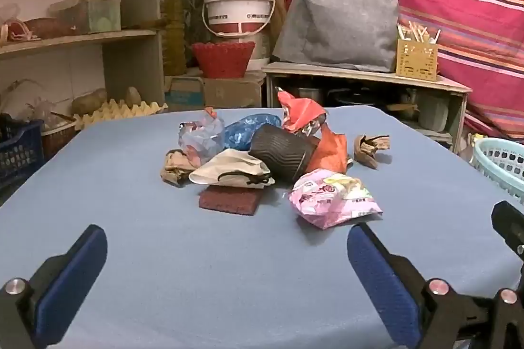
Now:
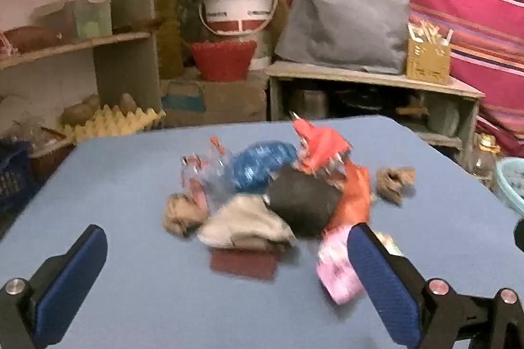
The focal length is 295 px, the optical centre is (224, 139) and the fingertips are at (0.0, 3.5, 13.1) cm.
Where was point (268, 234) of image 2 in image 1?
[249, 171]
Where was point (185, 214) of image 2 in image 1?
[180, 163]
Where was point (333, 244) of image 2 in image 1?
[307, 181]
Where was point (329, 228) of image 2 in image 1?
[304, 173]
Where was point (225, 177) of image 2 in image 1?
[217, 141]
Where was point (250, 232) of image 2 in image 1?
[234, 170]
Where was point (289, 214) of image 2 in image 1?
[269, 160]
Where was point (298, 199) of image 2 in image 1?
[276, 148]
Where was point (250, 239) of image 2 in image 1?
[233, 176]
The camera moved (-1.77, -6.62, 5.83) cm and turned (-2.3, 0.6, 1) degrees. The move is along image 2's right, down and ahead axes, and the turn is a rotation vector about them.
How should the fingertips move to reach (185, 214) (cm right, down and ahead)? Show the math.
In image 1: (180, 163)
Lens distortion: small
Without the rotation = (180, 163) rotated by (2.3, -0.6, -1) degrees = (177, 152)
Parallax in y = 152 − 214 = -62 px
Pixels from centre = 152 − 139 = 13 px
Depth = (focal length × move down − pixels from centre × move ahead) ÷ parallax = (295 × (-6.62) − 13 × 5.83) ÷ (-62) = (-1952.9 − 75.79) ÷ (-62) = -2028.69 ÷ (-62) = 32.7 cm
Right of the camera ≈ -4.5 cm
Down from the camera ≈ 8.7 cm
From the fingertips = (right, down, depth) − fingertips = (-4.5, 8.7, 32.7) − (0.0, 3.5, 13.1) = (-4.5, 5.2, 19.6) cm
Is that point where the fingertips would close? no
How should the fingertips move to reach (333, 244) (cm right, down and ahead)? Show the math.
In image 1: (307, 181)
Lens distortion: too large to triangulate
Estimated depth ≈ 24.7 cm
Right of the camera ≈ 10.1 cm
Down from the camera ≈ 9.7 cm
From the fingertips = (right, down, depth) − fingertips = (10.1, 9.7, 24.7) − (0.0, 3.5, 13.1) = (10.1, 6.2, 11.6) cm
Is that point where the fingertips would close? no
